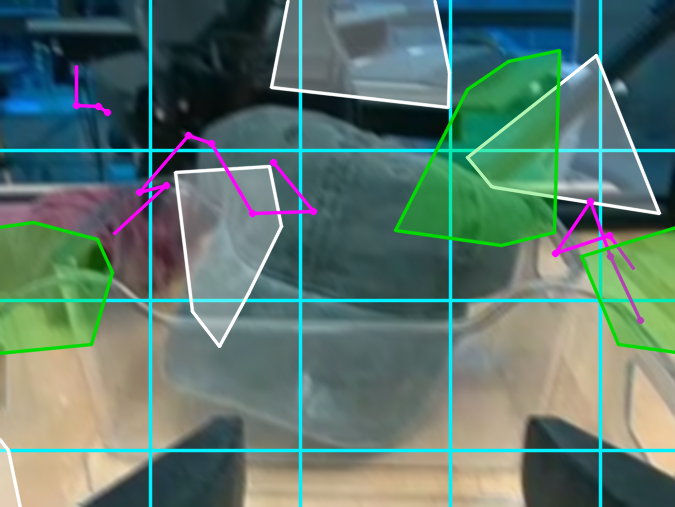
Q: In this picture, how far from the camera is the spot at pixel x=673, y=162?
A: ~771 millimeters
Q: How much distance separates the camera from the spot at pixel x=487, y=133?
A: ~1082 millimeters
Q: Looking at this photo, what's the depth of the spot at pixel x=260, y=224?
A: ~403 millimeters
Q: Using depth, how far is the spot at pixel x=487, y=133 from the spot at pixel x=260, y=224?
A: ~734 millimeters
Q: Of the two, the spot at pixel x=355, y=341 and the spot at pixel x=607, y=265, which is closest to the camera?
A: the spot at pixel x=355, y=341
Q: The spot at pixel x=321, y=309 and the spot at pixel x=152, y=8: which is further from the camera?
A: the spot at pixel x=152, y=8
